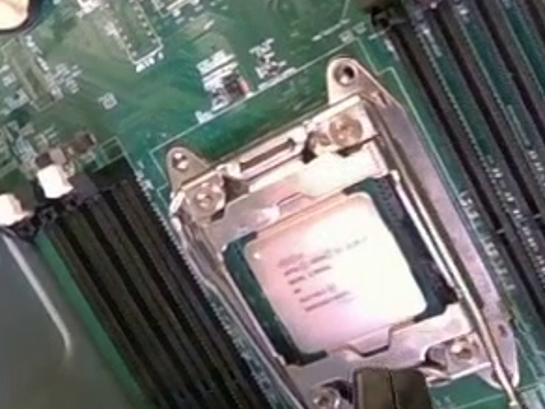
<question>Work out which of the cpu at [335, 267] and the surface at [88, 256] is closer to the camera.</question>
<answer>The cpu at [335, 267]</answer>
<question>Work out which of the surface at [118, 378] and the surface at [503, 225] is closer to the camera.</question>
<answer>The surface at [503, 225]</answer>
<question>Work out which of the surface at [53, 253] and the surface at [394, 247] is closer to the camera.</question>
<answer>The surface at [394, 247]</answer>
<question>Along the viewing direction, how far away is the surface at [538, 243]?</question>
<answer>18.6 centimeters</answer>
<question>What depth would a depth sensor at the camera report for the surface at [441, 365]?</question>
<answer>20.7 centimeters</answer>
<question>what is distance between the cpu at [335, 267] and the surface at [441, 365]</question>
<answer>4.2 centimeters</answer>
